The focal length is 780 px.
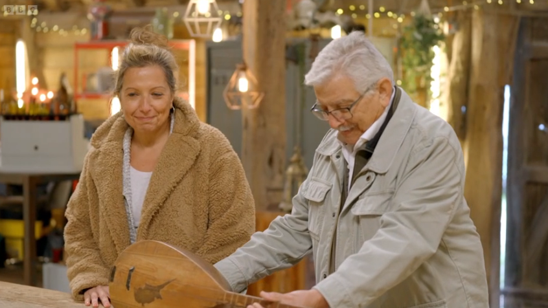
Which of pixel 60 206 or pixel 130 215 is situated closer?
pixel 130 215

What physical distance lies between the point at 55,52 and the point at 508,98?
4971mm

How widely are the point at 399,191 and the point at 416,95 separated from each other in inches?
137

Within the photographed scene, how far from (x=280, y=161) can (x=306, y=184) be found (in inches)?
120

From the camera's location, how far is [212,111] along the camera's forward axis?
6.54 meters

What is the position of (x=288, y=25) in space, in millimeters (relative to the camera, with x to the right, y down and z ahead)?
(105, -923, 5586)

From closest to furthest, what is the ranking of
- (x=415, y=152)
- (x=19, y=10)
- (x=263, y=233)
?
(x=415, y=152) < (x=263, y=233) < (x=19, y=10)

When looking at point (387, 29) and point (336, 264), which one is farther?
point (387, 29)

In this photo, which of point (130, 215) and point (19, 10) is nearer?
point (130, 215)

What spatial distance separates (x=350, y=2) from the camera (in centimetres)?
605

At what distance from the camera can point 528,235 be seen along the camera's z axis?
17.3 feet

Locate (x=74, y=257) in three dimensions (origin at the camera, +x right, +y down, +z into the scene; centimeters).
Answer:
(-62, 32, 241)

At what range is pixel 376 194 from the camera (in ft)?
6.13

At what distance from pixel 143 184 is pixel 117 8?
18.3 ft

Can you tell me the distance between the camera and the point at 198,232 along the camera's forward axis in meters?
2.39

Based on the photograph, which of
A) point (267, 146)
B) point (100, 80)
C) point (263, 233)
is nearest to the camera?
point (263, 233)

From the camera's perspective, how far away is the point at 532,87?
518cm

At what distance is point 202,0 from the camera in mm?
5555

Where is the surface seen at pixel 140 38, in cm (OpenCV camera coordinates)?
(-41, -36, 242)

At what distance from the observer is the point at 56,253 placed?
5430 millimetres

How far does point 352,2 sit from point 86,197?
13.1 ft

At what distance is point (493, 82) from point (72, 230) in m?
3.35

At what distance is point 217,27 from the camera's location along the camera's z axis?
19.7ft
